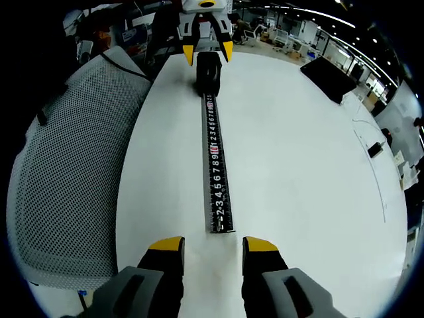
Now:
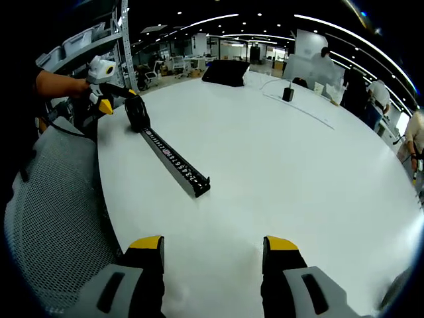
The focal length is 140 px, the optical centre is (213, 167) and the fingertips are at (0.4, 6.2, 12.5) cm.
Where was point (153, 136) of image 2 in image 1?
[212, 113]
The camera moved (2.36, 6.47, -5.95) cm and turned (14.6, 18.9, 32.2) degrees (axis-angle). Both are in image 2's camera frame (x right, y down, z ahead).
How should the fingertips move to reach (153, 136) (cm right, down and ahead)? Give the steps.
In image 1: (212, 113)
Lens distortion: small
Without the rotation = (212, 113) rotated by (-14.6, -18.9, -32.2) degrees = (147, 169)
Parallax in y = 169 − 136 = 33 px
Pixels from centre = 169 − 167 = 2 px
Depth = (focal length × move down − pixels from centre × move ahead) ÷ parallax = (140 × 6.47 − 2 × (-5.95)) ÷ 33 = (905.8 − (-11.9)) ÷ 33 = 917.7 ÷ 33 = 27.8 cm
Right of the camera ≈ -12.9 cm
Down from the camera ≈ -6.8 cm
From the fingertips = (right, down, depth) − fingertips = (-12.9, -6.8, 27.8) − (0.4, 6.2, 12.5) = (-13.3, -13.0, 15.3) cm
Would closing now pinch that exact spot? no
